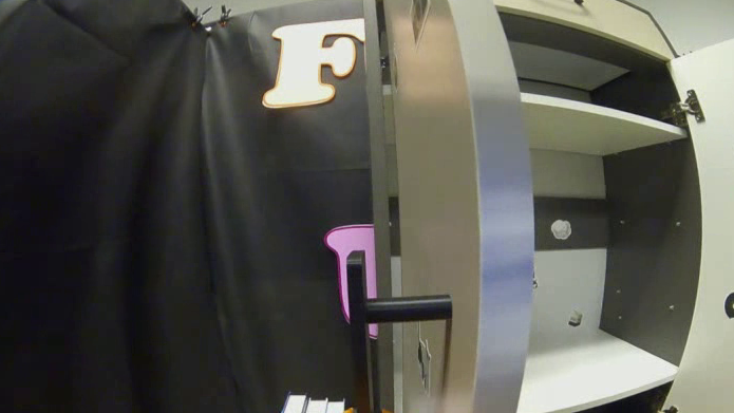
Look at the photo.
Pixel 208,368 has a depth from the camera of 32.2 centimeters.
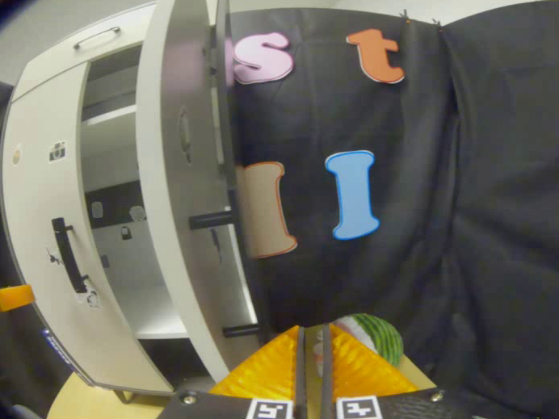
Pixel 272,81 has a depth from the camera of 36.8 centimeters.
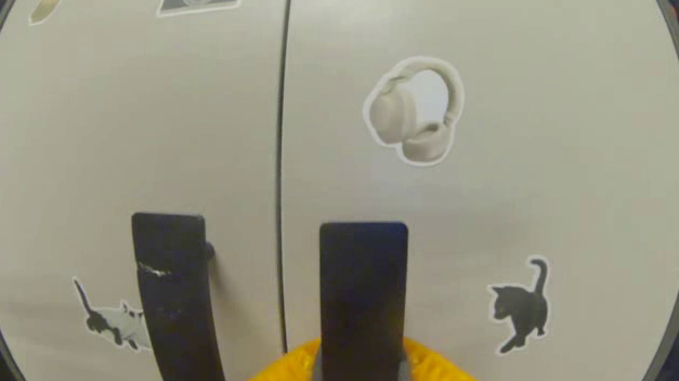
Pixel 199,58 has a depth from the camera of 13.7 centimeters.
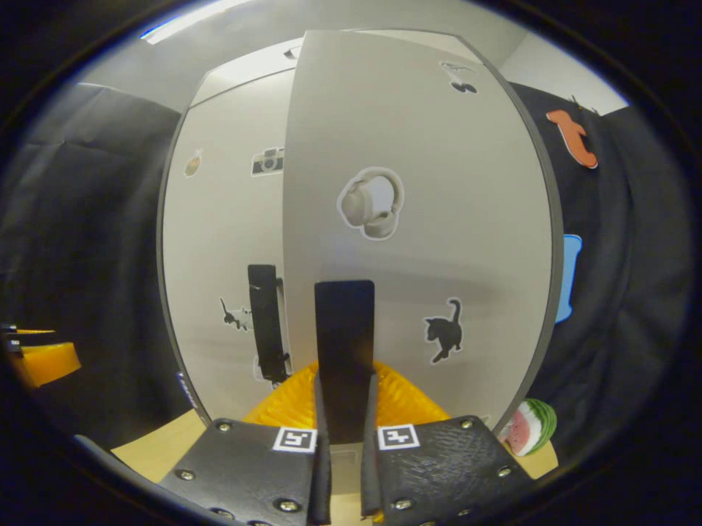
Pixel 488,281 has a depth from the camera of 15.9 centimeters.
